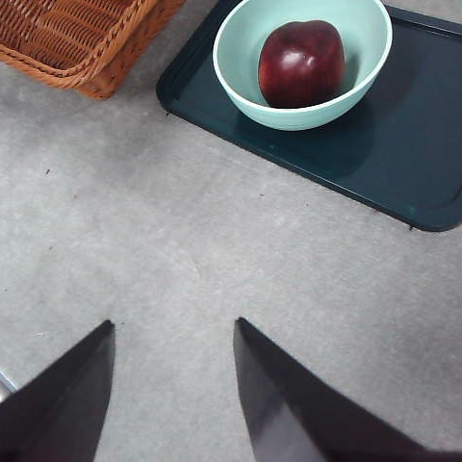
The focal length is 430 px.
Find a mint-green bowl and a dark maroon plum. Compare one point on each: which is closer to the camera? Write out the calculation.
Mint-green bowl: pixel (242, 43), depth ≈ 34.1 cm
Dark maroon plum: pixel (299, 63), depth ≈ 29.6 cm
Depths: 29.6 < 34.1
Closer: dark maroon plum
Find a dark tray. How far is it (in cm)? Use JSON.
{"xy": [396, 155], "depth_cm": 31.1}
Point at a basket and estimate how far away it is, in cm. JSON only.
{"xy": [64, 39], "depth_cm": 44.7}
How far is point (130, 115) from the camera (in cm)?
39.8
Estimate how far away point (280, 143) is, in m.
0.342
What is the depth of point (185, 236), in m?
0.337
